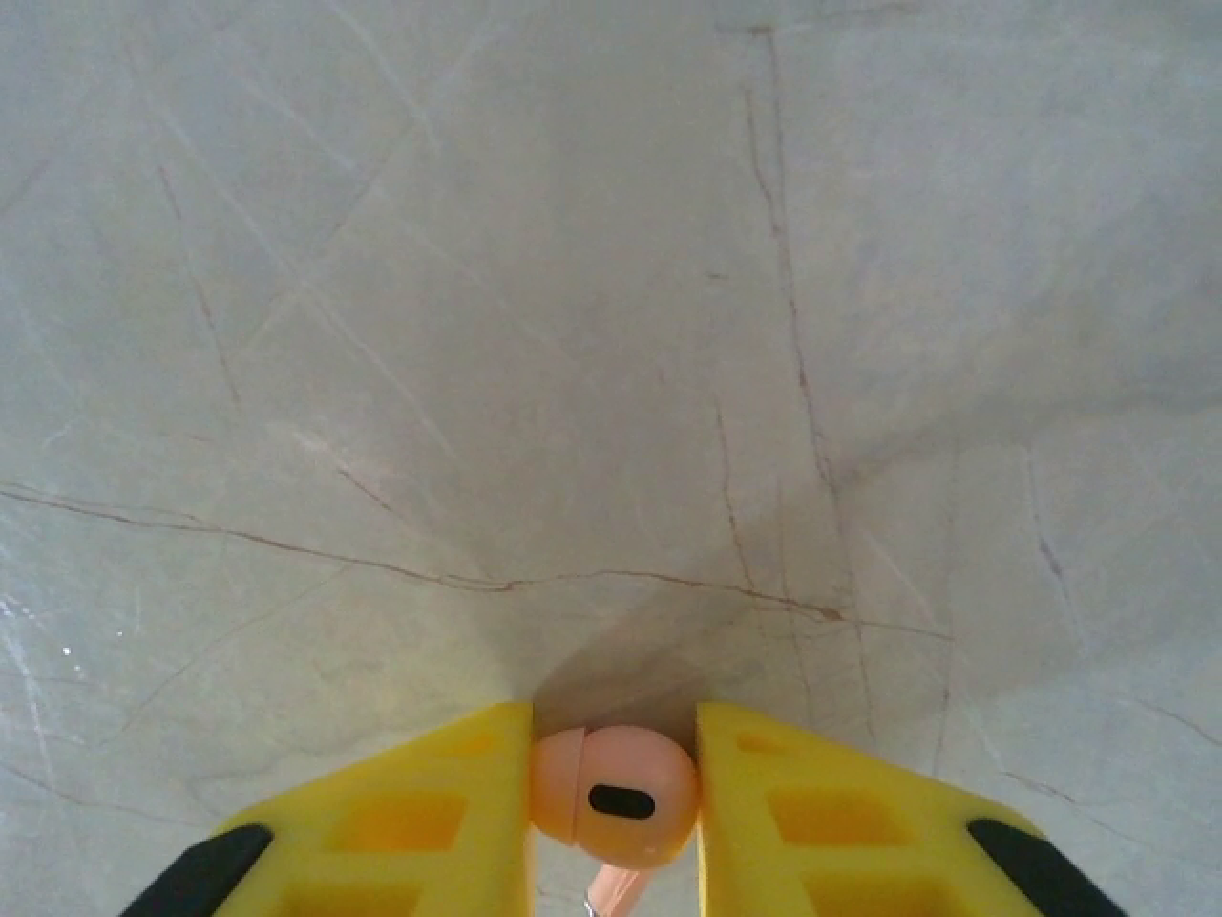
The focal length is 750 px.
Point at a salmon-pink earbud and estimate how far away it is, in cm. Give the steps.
Pixel: (617, 788)
Endpoints: (614, 726), (614, 864)
Apparent span = 864 - 726 = 138 px
Physical span: about 1.5 cm
Distance = focal length * physical span / apparent span = 750 * 1.5 / 138 = 8.2 cm
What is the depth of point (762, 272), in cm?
6.7
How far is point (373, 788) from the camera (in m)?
0.07
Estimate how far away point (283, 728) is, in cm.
9.6
